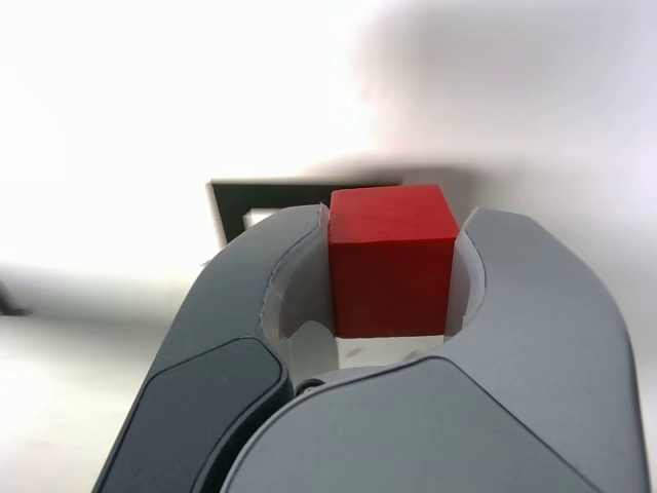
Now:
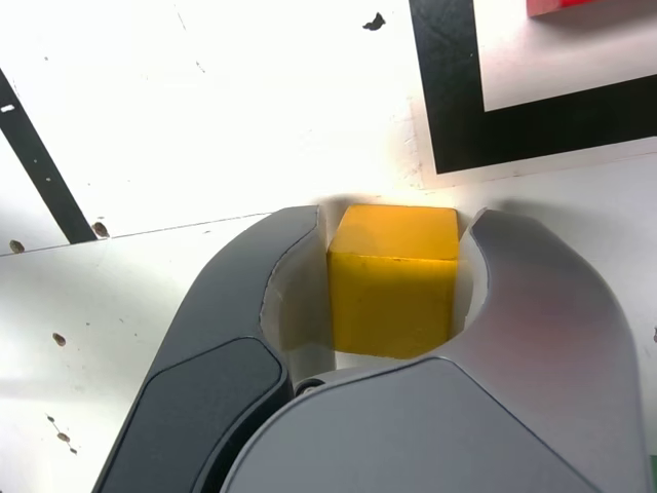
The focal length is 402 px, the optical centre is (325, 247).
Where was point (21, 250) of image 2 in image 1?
out of view
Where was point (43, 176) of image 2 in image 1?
out of view
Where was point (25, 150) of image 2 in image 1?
out of view
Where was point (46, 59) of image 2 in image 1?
out of view
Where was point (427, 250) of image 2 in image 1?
moved
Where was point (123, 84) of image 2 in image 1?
[50, 249]
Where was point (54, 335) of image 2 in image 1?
out of view
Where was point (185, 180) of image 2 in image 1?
[92, 300]
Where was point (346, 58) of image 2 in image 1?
[193, 272]
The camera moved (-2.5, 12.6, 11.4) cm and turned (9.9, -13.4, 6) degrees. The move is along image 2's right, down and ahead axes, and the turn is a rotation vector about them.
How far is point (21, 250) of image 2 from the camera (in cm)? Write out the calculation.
Same point in image 1: out of view, so can't triangulate
Estimated depth ~ 22.3 cm
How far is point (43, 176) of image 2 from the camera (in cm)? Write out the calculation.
Same point in image 1: out of view, so can't triangulate
Estimated depth ~ 19.3 cm
